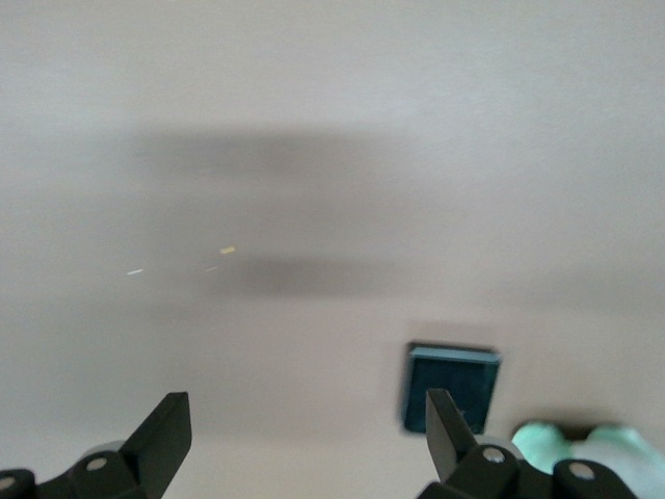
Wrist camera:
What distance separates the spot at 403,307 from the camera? 323 millimeters
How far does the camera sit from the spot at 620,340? 320 millimeters
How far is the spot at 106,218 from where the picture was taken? 315 millimeters
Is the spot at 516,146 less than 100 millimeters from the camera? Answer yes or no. no
